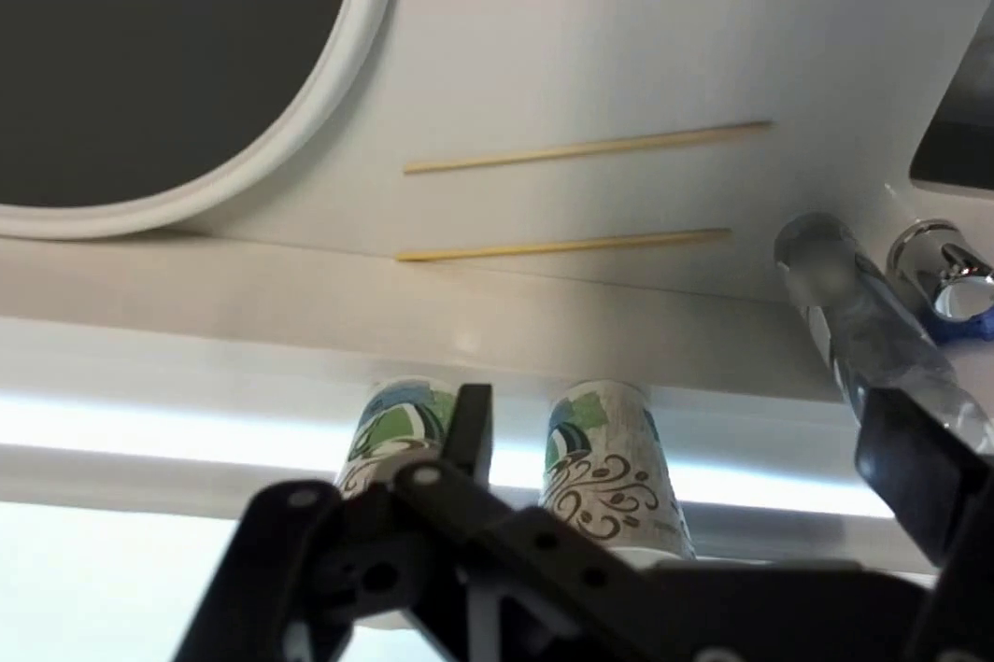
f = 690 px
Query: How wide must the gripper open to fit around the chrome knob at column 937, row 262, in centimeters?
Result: 4.3 centimeters
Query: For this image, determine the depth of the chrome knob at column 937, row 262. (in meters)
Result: 0.430 meters, roughly.
